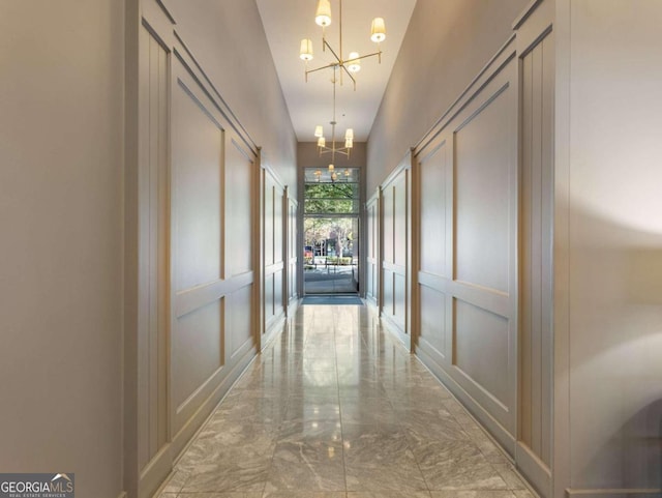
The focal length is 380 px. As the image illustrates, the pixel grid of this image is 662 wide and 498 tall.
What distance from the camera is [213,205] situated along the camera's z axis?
3.07 meters

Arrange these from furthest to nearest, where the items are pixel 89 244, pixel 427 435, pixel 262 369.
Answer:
1. pixel 262 369
2. pixel 427 435
3. pixel 89 244

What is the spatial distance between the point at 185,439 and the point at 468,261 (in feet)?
7.99

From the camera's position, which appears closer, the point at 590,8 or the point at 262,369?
the point at 590,8

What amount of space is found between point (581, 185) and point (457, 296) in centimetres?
164

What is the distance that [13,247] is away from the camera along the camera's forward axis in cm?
113

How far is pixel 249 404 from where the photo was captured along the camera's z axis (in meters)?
3.15

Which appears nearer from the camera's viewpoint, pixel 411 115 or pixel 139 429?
pixel 139 429

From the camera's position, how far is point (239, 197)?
13.0 ft

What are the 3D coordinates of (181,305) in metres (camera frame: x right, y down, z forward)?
(-0.94, 0.36, 2.37)

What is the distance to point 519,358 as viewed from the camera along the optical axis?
218cm

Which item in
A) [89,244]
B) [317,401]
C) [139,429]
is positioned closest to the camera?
[89,244]

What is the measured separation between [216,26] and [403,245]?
3590 millimetres

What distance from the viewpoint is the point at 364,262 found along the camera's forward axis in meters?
10.5

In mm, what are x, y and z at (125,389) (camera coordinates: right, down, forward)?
(-959, 657, 1765)

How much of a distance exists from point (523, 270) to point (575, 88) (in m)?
0.96

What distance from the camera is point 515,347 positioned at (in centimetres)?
222

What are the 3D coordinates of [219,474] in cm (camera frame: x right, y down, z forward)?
(-63, 128, 214)

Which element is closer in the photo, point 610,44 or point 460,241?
point 610,44

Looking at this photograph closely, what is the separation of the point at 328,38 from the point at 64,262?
5164 millimetres

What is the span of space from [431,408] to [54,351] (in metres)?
2.69

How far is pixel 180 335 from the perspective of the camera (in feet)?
7.86

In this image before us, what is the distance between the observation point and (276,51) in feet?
19.1
